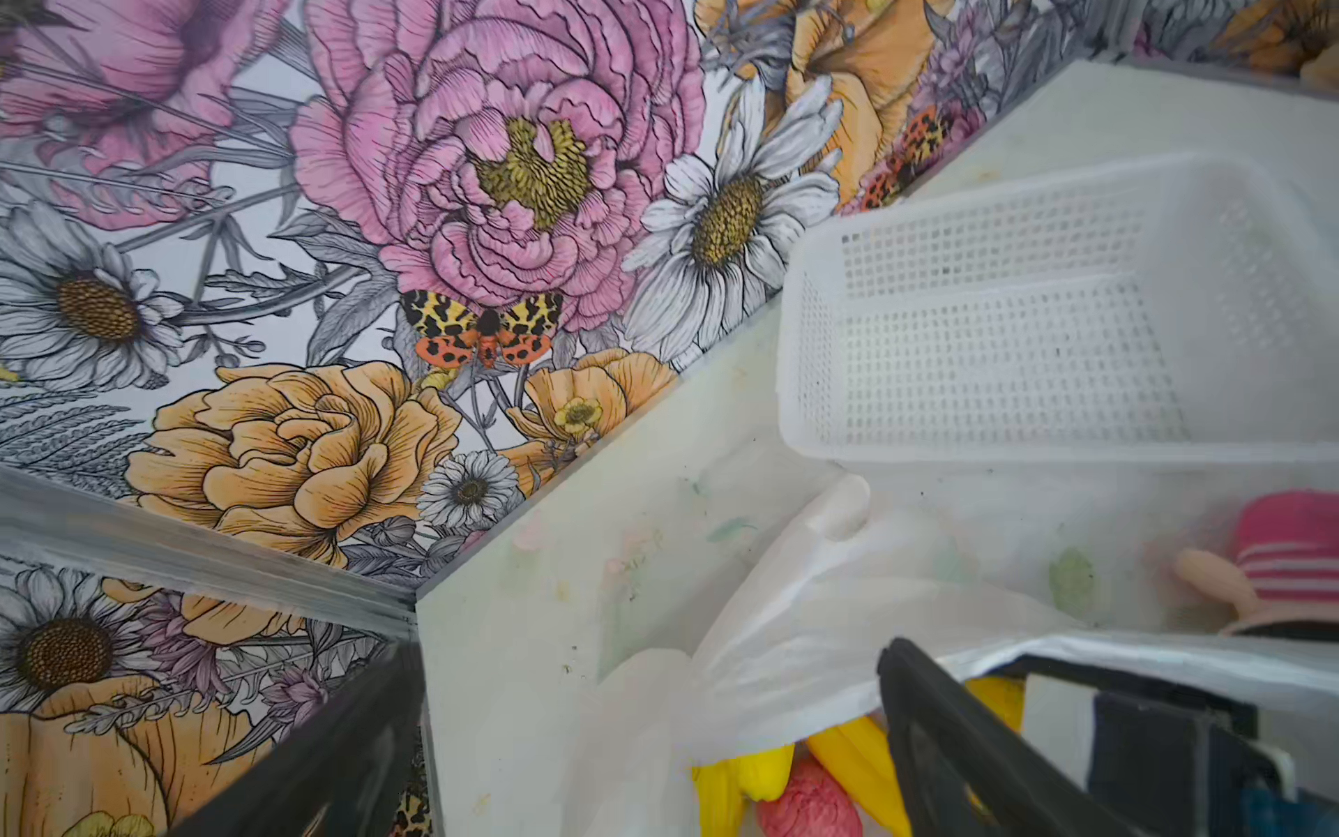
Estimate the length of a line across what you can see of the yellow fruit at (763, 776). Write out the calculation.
True span ≈ 3.7 cm
Opposite edges: (738, 783), (790, 770)
Span in pixels = √((790 - 738)² + (783 - 770)²) = 54 px
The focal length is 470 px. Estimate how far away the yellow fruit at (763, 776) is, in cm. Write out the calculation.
Depth = focal length · true span / span in pixels = 470 · 3.7 / 54 = 32.2 cm
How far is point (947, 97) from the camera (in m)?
0.59
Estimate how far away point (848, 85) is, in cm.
51.4
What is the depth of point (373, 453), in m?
0.52
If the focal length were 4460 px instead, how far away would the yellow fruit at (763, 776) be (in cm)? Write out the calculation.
Depth = focal length · true span / span in pixels = 4460 · 3.7 / 54 = 305.6 cm
